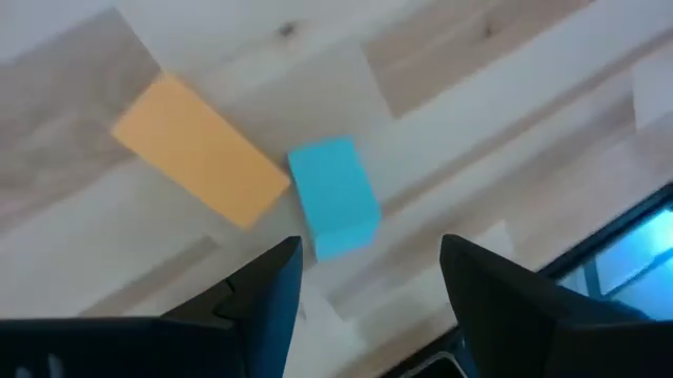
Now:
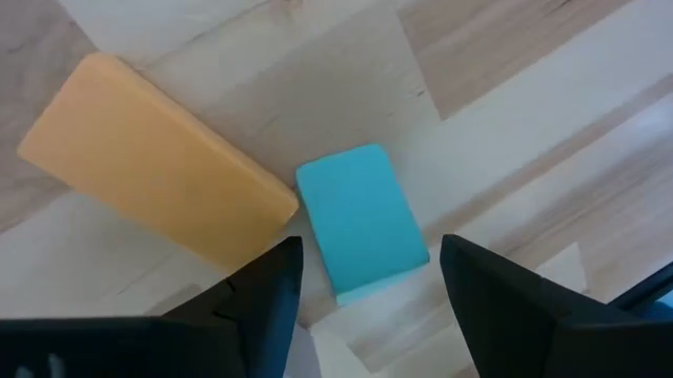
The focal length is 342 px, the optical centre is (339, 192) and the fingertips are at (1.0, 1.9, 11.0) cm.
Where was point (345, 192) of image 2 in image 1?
[322, 170]
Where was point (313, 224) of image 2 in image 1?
[300, 193]
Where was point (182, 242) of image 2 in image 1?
[207, 202]
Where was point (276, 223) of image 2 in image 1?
[273, 195]
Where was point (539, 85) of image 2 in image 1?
[469, 96]
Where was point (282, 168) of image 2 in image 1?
[276, 152]
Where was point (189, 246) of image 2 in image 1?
[213, 201]
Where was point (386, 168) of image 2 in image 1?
[351, 154]
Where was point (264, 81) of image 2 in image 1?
[266, 90]
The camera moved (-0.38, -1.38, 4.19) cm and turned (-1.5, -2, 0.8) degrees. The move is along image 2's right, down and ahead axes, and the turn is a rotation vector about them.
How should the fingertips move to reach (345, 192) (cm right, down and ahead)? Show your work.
Same point in image 1: (322, 170)
Lens distortion: small
Corrected for the turn = (322, 170) rotated by (1.5, 2, -0.8) degrees = (334, 161)
Parallax in y = 161 - 192 = -31 px
Pixels from centre = 161 - 192 = -31 px
Depth = (focal length * move down - pixels from centre * move ahead) / parallax = (342 * (-1.38) - (-31) * 4.19) / (-31) = (-471.96 - (-129.89)) / (-31) = -342.07 / (-31) = 11.0 cm
Right of the camera = (x - centre x) * depth / focal length = (345 - 339) * 11.0 / 342 = 0.2 cm
Down from the camera = (y - centre y) * depth / focal length = (192 - 192) * 11.0 / 342 = 0.0 cm
Offset = (right, down, depth) - fingertips = (0.2, 0.0, 11.0) - (1.0, 1.9, 11.0) = (-0.8, -1.9, 0.0) cm
If I closed now, would that point be between the fingertips? maybe
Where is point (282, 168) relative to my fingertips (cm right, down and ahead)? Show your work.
Same point in image 1: (276, 152)
Lens distortion: small
Corrected for the turn = (276, 152) rotated by (1.5, 2, -0.8) degrees = (287, 144)
Parallax in y = 144 - 168 = -24 px
Pixels from centre = 144 - 192 = -48 px
Depth = (focal length * move down - pixels from centre * move ahead) / parallax = (342 * (-1.38) - (-48) * 4.19) / (-24) = (-471.96 - (-201.12)) / (-24) = -270.84 / (-24) = 11.3 cm
Right of the camera = (x - centre x) * depth / focal length = (282 - 339) * 11.3 / 342 = -1.9 cm
Down from the camera = (y - centre y) * depth / focal length = (168 - 192) * 11.3 / 342 = -0.8 cm
Offset = (right, down, depth) - fingertips = (-1.9, -0.8, 11.3) - (1.0, 1.9, 11.0) = (-2.9, -2.7, 0.3) cm
If I closed now, would that point be between the fingertips? no
